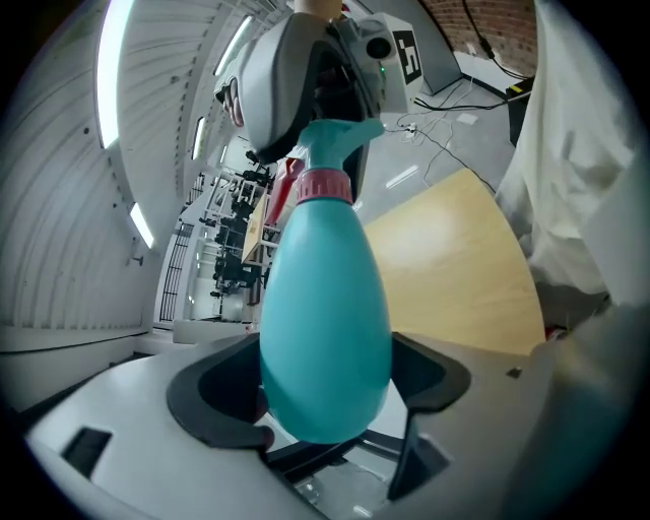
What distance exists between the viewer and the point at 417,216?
49.4 cm

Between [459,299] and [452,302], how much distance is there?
22 millimetres

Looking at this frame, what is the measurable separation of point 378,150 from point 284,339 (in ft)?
7.891

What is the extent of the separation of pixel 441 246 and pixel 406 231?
138mm

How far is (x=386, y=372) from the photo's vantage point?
6.3 centimetres

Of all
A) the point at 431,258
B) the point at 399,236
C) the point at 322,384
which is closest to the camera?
the point at 322,384

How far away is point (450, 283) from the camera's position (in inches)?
14.75

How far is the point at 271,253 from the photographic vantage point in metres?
3.527

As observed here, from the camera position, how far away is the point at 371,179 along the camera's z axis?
178.4cm

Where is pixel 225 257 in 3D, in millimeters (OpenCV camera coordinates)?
(-1787, -54, 2534)

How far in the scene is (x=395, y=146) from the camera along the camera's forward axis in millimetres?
1554

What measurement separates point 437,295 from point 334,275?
49.0cm

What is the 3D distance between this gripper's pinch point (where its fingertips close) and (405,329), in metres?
0.463

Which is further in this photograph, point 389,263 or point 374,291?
point 389,263

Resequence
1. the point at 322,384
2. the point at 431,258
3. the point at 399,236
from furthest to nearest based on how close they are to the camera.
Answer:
1. the point at 399,236
2. the point at 431,258
3. the point at 322,384

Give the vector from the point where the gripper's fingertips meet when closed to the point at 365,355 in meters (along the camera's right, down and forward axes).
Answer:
(0.009, -0.013, -0.053)

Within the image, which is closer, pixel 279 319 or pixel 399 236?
pixel 279 319

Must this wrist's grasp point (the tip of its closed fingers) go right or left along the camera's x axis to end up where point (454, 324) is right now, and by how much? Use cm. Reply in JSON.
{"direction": "right", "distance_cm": 36.5}

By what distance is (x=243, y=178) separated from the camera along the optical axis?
4242 mm

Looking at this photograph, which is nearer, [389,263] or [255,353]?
[255,353]

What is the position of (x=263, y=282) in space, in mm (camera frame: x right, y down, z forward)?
(-1406, 527, 3431)

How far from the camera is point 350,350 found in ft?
0.184

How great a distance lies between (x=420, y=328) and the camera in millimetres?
412

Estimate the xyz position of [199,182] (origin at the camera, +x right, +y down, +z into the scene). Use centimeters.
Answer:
(-399.7, -252.3, 382.9)

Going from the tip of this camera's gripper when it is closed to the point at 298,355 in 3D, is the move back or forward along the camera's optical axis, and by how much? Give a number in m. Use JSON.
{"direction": "back", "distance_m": 0.052}

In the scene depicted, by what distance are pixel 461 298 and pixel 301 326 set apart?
496mm

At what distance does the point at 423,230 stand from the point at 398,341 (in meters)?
0.531
